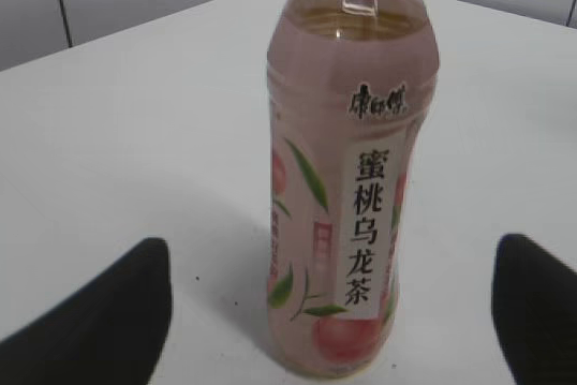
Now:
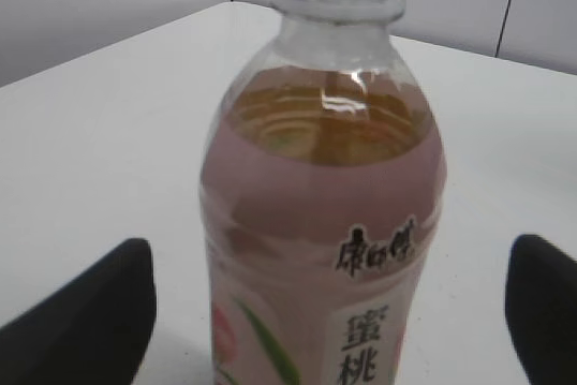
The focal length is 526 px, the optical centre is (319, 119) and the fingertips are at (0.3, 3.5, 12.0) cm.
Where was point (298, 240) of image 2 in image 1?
[324, 89]
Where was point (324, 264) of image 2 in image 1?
[341, 107]
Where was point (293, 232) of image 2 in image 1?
[321, 83]
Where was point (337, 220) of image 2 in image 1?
[350, 77]
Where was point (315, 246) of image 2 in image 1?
[335, 93]
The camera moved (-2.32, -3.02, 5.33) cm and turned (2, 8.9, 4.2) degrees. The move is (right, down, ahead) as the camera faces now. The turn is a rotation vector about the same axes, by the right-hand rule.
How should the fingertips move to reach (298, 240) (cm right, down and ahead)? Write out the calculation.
In image 1: (324, 89)
Lens distortion: small
Corrected for the turn = (324, 89) rotated by (-2, -8.9, -4.2) degrees = (240, 110)
Shift in y = 110 - 240 = -130 px
Pixels from centre = 110 - 119 = -9 px
Depth = (focal length × move down - pixels from centre × move ahead) / shift = (526 × (-3.02) - (-9) × 5.33) / (-130) = (-1588.52 - (-47.97)) / (-130) = -1540.55 / (-130) = 11.9 cm
Right of the camera = (x - centre x) × depth / focal length = (298 - 319) × 11.9 / 526 = -0.5 cm
Down from the camera = (y - centre y) × depth / focal length = (240 - 119) × 11.9 / 526 = 2.7 cm
From the fingertips = (right, down, depth) - fingertips = (-0.5, 2.7, 11.9) - (0.3, 3.5, 12.0) = (-0.8, -0.8, -0.1) cm
Between the fingers? yes
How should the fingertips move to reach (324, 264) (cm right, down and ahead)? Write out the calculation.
In image 1: (341, 107)
Lens distortion: small
Corrected for the turn = (341, 107) rotated by (-2, -8.9, -4.2) degrees = (259, 127)
Shift in y = 127 - 264 = -137 px
Pixels from centre = 127 - 119 = 8 px
Depth = (focal length × move down - pixels from centre × move ahead) / shift = (526 × (-3.02) - 8 × 5.33) / (-137) = (-1588.52 - 42.64) / (-137) = -1631.16 / (-137) = 11.9 cm
Right of the camera = (x - centre x) × depth / focal length = (324 - 319) × 11.9 / 526 = 0.1 cm
Down from the camera = (y - centre y) × depth / focal length = (264 - 119) × 11.9 / 526 = 3.3 cm
From the fingertips = (right, down, depth) - fingertips = (0.1, 3.3, 11.9) - (0.3, 3.5, 12.0) = (-0.2, -0.2, -0.1) cm
Between the fingers? yes
